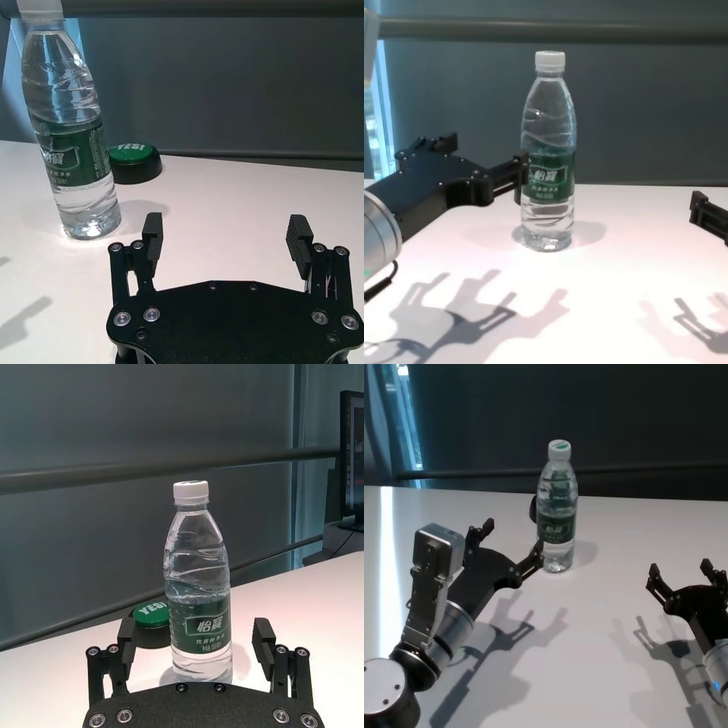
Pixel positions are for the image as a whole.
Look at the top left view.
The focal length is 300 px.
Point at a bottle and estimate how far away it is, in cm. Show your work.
Position in the image: (68, 124)
Edge pixels: (32, 126), (99, 108)
Size in pixels = √((99 − 32)² + (126 − 108)²) = 69 px
Physical size ≈ 5.9 cm
Distance from the camera = focal length × physical size / size in pixels = 300 × 5.9 / 69 = 25.7 cm
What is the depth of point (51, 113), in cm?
24.8
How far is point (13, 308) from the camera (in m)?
0.244
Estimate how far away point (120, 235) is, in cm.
32.3
